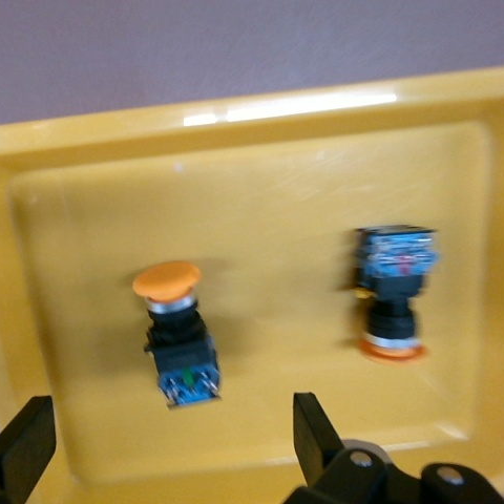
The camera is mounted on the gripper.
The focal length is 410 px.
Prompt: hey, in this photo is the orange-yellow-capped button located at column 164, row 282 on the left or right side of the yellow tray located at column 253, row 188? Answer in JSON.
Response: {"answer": "left"}

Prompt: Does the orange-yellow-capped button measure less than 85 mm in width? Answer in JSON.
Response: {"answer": true}

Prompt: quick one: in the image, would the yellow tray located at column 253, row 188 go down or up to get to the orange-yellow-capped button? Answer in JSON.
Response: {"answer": "down"}

